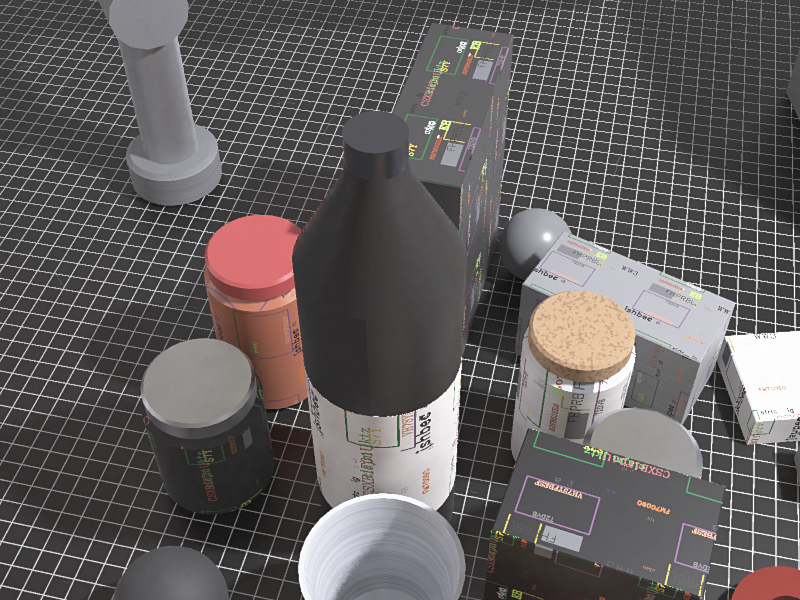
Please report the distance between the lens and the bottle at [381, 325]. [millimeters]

515 millimeters

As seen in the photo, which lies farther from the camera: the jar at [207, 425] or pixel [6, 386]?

pixel [6, 386]

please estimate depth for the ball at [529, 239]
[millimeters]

806 millimeters

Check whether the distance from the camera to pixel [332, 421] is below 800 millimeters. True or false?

true

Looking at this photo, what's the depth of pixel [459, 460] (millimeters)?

735 millimeters

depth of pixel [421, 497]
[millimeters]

639 millimeters

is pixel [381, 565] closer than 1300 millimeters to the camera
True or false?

true

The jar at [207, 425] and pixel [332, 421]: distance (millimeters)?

91 millimeters

